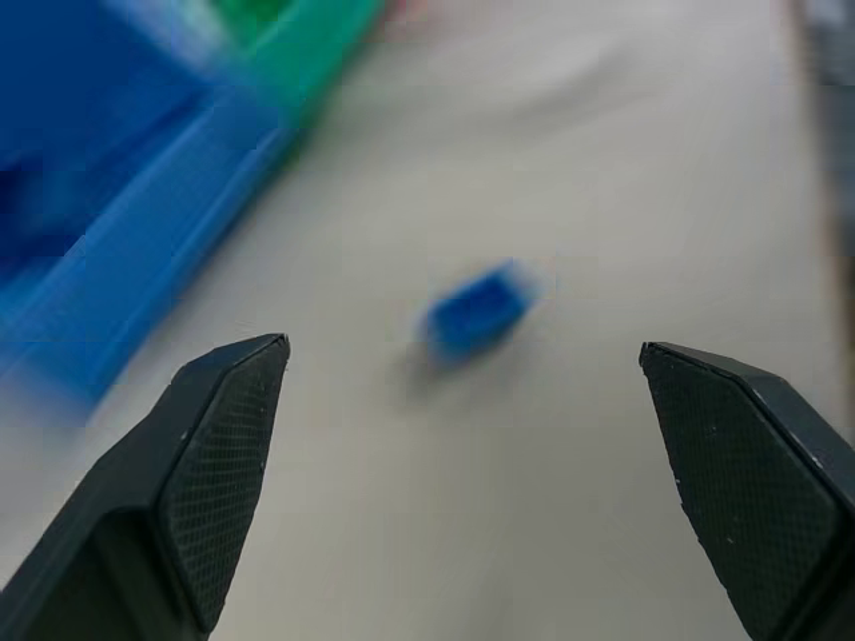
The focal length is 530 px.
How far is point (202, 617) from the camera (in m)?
0.07
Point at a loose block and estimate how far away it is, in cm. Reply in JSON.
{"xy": [478, 309], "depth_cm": 16.4}
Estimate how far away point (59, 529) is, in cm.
5.4
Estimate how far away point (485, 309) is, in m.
0.16
